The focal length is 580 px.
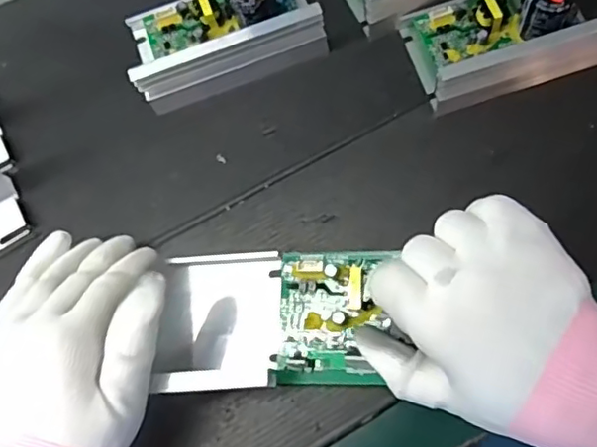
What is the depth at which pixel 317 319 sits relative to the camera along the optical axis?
34.5cm

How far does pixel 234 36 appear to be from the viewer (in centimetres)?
37.2

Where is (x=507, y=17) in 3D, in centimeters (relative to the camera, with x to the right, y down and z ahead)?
(14.7, -14.5, 38.4)

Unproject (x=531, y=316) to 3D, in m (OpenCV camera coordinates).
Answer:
(0.096, 0.038, 0.237)

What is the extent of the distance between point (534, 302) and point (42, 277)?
0.259 metres

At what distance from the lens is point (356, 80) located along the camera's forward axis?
1.317 ft

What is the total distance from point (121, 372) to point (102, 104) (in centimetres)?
21.5

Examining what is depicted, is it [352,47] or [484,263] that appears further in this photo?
[352,47]

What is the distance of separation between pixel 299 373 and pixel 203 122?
0.183 metres

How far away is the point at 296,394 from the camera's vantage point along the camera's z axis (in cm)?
35.1

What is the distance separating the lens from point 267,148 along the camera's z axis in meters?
0.399

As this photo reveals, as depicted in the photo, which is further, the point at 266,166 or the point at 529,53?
the point at 266,166

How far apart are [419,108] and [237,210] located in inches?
5.55

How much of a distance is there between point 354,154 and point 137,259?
5.92 inches

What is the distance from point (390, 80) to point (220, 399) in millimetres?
232

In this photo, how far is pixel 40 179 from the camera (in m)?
0.413

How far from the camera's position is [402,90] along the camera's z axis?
1.297ft

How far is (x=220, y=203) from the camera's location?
0.390 meters

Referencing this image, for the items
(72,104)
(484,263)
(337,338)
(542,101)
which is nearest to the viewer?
(484,263)

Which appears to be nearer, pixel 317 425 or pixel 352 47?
pixel 317 425

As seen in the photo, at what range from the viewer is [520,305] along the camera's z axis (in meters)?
0.237

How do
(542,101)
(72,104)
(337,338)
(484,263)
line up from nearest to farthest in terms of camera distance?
(484,263)
(337,338)
(542,101)
(72,104)

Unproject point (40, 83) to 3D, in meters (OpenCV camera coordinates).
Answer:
(-0.189, -0.104, 0.441)
